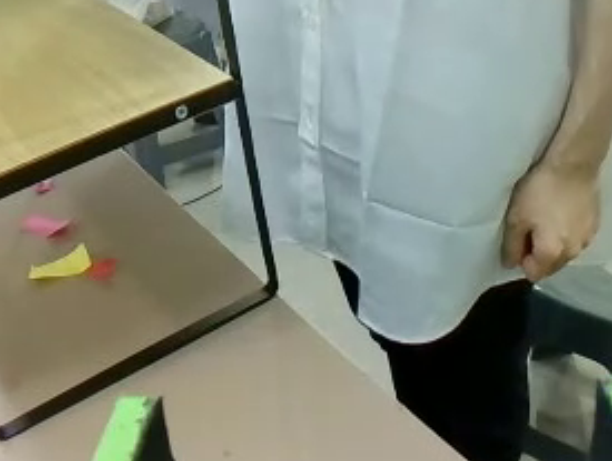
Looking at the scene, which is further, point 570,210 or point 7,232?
point 7,232

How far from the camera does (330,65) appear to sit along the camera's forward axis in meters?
0.611

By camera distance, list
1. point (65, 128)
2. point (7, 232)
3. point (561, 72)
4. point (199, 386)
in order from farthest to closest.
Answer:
point (7, 232)
point (561, 72)
point (199, 386)
point (65, 128)

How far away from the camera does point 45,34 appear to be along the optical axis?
0.540 metres

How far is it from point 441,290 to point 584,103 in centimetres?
18.8

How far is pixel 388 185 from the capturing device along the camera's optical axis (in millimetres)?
602

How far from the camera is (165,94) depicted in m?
0.435

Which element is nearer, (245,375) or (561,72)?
(245,375)

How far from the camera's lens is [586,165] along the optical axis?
534 millimetres

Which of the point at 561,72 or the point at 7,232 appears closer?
the point at 561,72

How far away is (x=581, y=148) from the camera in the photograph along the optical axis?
527mm

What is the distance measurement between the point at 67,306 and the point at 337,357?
0.658 ft

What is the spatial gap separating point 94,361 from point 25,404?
0.176ft

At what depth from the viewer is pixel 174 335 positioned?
1.668 feet

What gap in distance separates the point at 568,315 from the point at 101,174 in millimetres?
736

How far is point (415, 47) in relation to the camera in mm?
538

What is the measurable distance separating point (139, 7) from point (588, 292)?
1.535m

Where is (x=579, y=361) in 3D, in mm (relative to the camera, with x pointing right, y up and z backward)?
(495, -244, -1390)

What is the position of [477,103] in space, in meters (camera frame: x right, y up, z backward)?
(0.116, 0.086, -0.531)

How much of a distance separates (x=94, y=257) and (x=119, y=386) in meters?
0.142

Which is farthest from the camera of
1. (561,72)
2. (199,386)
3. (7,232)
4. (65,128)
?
(7,232)

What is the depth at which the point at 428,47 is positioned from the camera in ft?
1.743

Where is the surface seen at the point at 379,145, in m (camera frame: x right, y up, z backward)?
(0.054, 0.062, -0.588)
